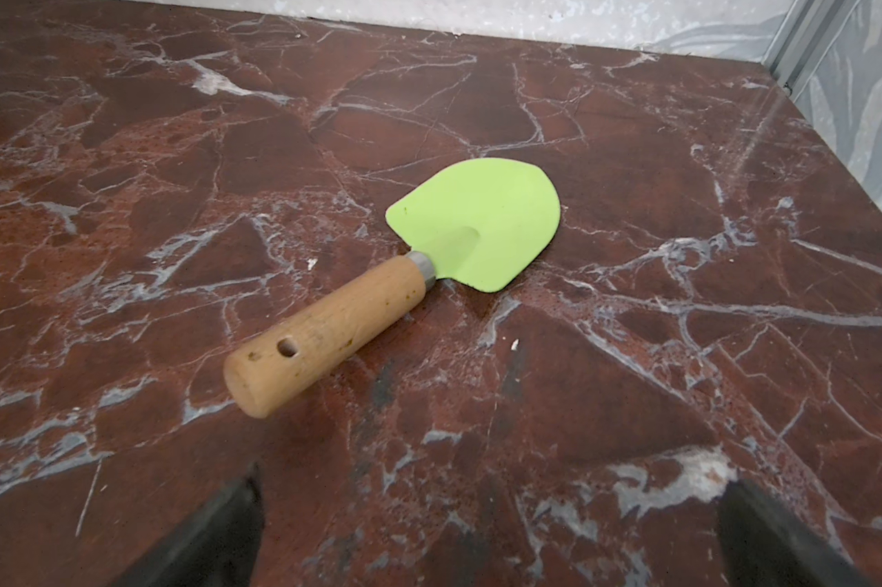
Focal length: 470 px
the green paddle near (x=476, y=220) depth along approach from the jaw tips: 6.3 inches
